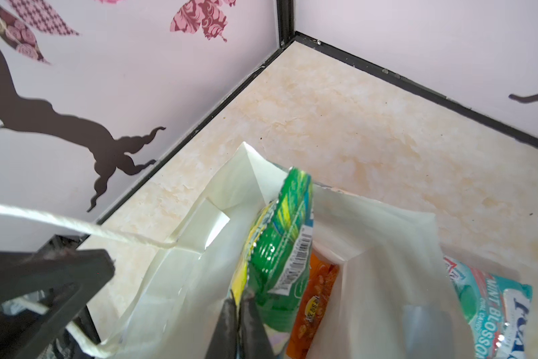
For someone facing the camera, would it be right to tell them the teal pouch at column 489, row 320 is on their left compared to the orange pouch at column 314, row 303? Yes.
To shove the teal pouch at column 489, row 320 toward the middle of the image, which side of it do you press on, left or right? Right.
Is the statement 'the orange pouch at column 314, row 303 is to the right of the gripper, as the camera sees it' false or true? True.
